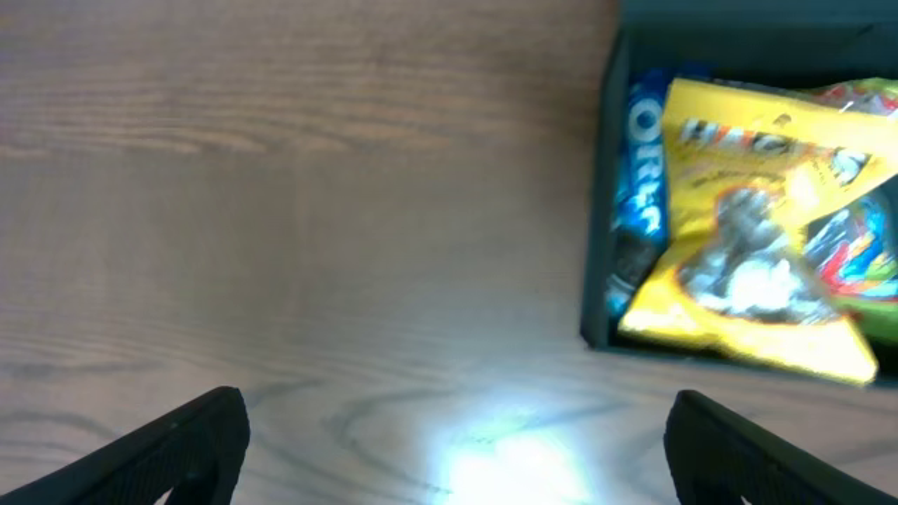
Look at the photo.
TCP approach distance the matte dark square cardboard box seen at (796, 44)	20 cm
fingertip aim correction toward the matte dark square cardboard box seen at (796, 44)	19 cm to the right, then 7 cm up
